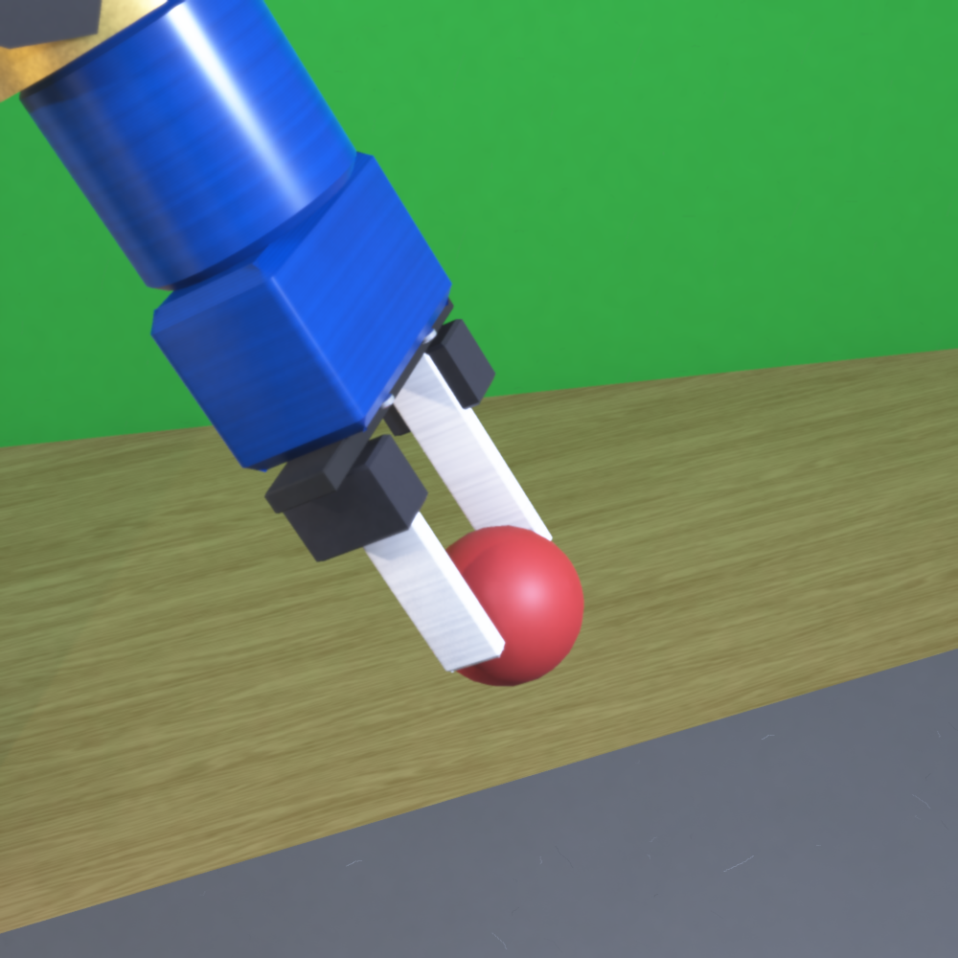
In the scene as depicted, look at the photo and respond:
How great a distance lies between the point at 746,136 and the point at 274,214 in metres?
2.696

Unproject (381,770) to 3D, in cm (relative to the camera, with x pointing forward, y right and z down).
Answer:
(228.5, -11.8, 35.4)

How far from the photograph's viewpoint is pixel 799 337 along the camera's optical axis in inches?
127.46

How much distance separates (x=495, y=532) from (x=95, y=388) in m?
2.595

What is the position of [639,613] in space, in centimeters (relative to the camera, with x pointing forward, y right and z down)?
(258.3, 22.0, 18.5)

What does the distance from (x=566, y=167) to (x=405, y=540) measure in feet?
8.495

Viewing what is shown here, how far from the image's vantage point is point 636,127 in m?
2.990

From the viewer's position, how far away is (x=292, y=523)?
45.7 centimetres

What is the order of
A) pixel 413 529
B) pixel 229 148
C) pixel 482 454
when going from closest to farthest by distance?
pixel 229 148, pixel 413 529, pixel 482 454

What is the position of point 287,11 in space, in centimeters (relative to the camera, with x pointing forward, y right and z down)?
(278.6, -28.3, -69.1)

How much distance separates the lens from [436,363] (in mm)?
493

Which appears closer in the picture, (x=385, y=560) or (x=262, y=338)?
(x=262, y=338)

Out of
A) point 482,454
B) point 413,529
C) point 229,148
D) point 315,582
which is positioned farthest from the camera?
point 315,582

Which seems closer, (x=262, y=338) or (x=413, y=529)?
(x=262, y=338)

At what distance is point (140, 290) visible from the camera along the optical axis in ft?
9.666

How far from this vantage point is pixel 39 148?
110.46 inches

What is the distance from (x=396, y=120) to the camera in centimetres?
290.1

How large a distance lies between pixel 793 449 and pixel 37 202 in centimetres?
123.4

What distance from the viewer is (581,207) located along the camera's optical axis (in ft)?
9.959

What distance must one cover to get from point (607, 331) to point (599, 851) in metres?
2.351

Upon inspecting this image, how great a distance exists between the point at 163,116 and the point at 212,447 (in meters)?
2.622

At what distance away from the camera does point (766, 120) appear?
9.943ft

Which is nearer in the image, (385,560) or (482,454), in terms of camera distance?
(385,560)
